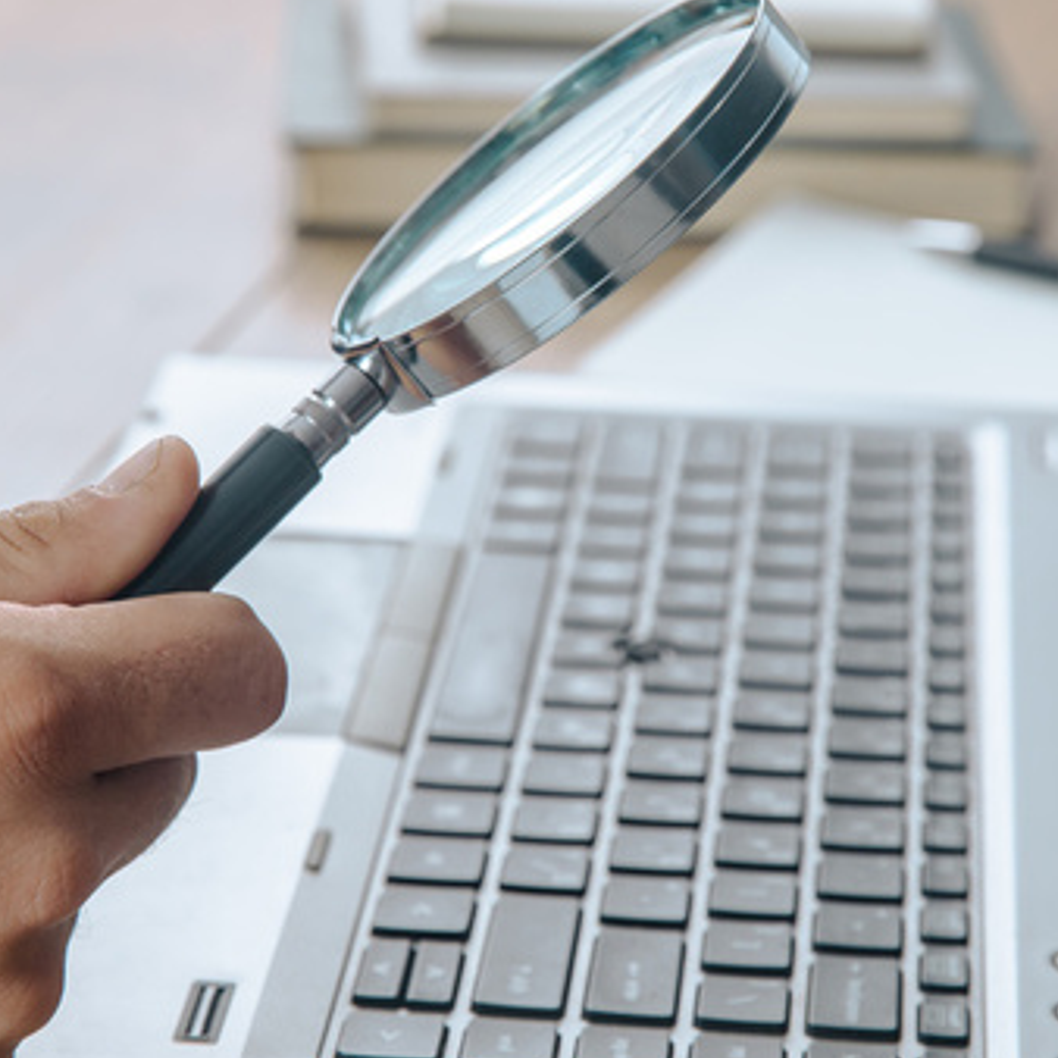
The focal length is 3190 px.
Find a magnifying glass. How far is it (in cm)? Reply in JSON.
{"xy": [514, 248], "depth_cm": 53.4}
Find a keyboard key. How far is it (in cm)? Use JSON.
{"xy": [493, 649], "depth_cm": 65.8}
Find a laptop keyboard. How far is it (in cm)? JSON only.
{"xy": [690, 774], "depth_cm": 61.9}
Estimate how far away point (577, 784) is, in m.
0.613
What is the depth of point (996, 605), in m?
0.678
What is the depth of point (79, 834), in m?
0.523
